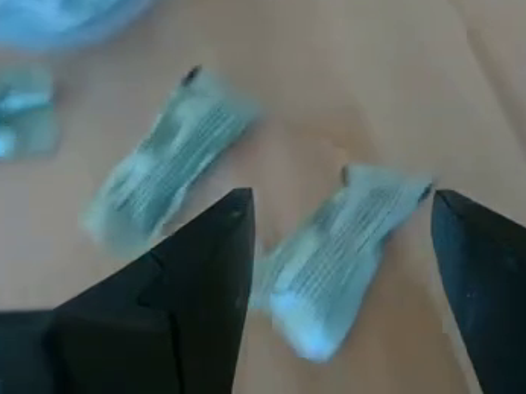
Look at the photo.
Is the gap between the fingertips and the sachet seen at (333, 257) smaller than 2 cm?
no
